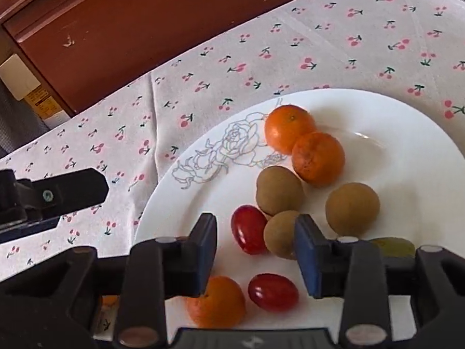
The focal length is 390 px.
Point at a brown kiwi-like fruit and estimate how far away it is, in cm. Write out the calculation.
Position in the image: (278, 185)
Endpoints: (256, 193), (301, 184)
Apparent size = sqrt((301 - 256)^2 + (193 - 184)^2) = 46 px
Physical size: about 2.6 cm
Distance from the camera = focal length * physical size / apparent size = 390 * 2.6 / 46 = 22.0 cm
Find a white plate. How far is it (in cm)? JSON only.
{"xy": [396, 149], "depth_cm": 21.6}
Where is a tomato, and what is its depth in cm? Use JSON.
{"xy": [272, 292], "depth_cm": 17.4}
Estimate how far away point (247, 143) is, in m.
0.27
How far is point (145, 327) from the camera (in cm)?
5.9
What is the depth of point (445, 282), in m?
0.07
